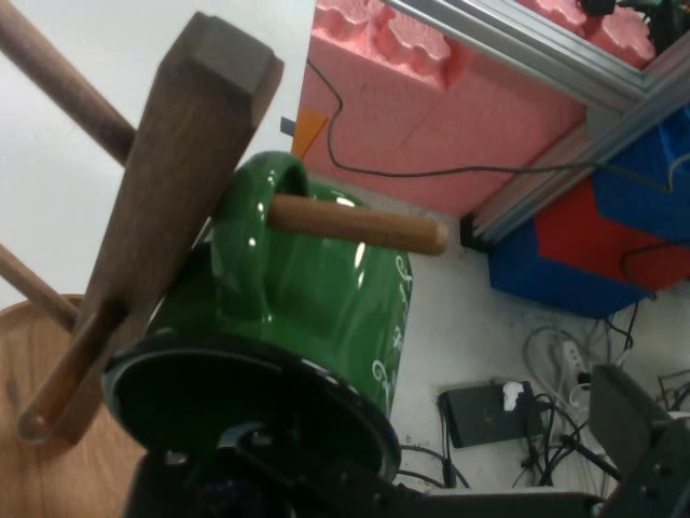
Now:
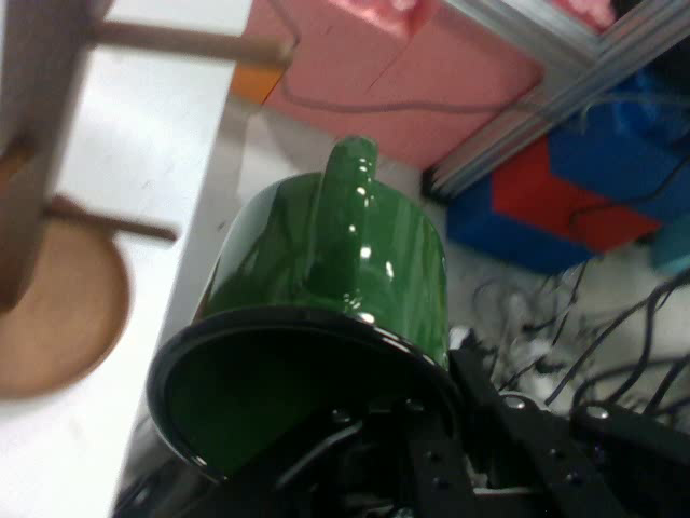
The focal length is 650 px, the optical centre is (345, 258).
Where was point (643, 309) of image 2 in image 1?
out of view
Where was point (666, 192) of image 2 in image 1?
out of view
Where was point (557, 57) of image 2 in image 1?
[600, 98]
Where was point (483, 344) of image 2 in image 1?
[539, 397]
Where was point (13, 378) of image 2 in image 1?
out of view
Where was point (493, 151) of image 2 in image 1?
[535, 195]
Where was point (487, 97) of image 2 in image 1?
[527, 141]
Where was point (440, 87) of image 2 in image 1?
[477, 135]
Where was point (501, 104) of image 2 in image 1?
[541, 147]
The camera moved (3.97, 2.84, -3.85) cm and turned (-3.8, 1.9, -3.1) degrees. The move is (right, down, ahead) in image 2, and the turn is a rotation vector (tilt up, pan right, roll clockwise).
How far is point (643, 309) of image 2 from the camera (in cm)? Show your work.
In image 1: out of view, so can't triangulate
Depth: about 173.4 cm
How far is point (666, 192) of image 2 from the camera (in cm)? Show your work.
In image 1: out of view, so can't triangulate
Depth: about 123.8 cm
